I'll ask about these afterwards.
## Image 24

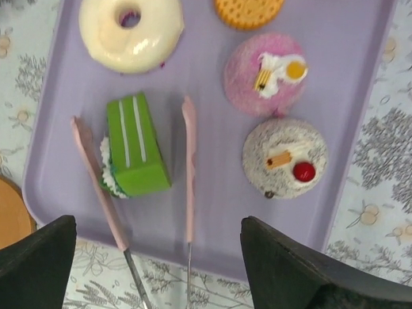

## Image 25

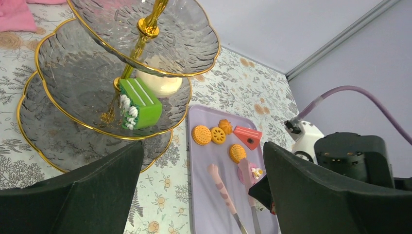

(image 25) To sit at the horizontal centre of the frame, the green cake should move right.
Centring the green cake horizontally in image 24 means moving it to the right.
